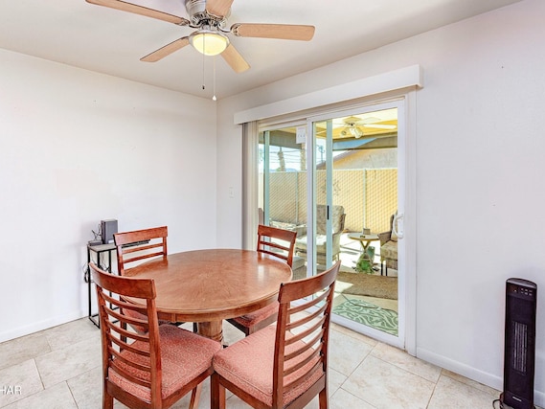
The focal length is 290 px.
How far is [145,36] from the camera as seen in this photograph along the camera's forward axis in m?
2.13

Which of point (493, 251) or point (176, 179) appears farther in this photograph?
point (176, 179)

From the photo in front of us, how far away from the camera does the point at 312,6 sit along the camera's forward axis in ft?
5.89

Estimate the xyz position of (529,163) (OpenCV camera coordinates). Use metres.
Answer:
(1.55, -0.25, 1.81)

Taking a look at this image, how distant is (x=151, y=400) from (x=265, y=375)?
1.60 feet

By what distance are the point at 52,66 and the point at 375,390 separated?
12.1 feet

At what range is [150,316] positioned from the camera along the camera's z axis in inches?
45.7

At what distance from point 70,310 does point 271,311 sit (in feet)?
7.03

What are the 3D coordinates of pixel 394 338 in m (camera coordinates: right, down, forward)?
(1.00, 1.10, 2.41)

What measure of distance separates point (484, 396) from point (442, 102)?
195 centimetres

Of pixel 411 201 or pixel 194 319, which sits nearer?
pixel 194 319

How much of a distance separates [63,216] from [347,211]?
272 cm

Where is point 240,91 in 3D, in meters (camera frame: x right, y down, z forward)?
(-0.39, -1.38, 3.50)

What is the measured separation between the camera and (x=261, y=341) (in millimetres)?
1521

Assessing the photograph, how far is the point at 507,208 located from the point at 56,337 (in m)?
3.58

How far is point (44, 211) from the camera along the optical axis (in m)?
2.53

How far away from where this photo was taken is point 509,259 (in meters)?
1.89

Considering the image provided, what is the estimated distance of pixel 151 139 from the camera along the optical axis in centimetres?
325

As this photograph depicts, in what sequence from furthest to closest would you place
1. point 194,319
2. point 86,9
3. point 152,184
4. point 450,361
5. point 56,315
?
point 152,184 → point 56,315 → point 450,361 → point 86,9 → point 194,319

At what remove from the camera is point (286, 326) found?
118cm

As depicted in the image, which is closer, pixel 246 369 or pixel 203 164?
pixel 246 369

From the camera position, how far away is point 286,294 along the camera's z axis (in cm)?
112

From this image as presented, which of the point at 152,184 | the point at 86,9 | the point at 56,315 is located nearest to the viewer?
the point at 86,9
